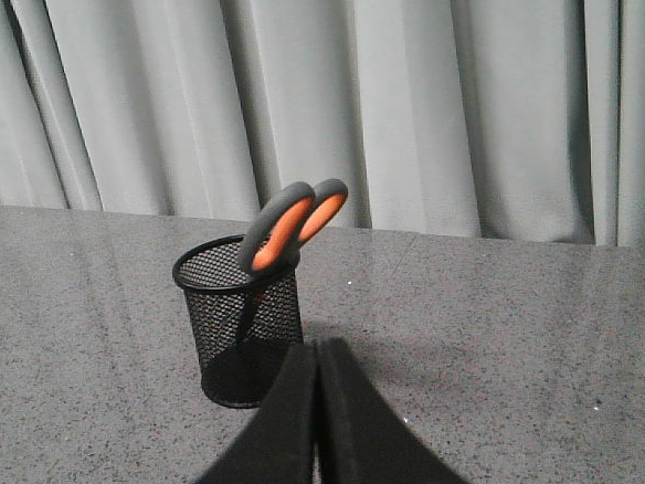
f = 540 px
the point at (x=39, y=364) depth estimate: 455 mm
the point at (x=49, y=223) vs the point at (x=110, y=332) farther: the point at (x=49, y=223)
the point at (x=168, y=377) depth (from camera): 422 mm
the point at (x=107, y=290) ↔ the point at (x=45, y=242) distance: 214 mm
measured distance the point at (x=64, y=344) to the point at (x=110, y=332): 39 mm
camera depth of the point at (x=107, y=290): 573 mm
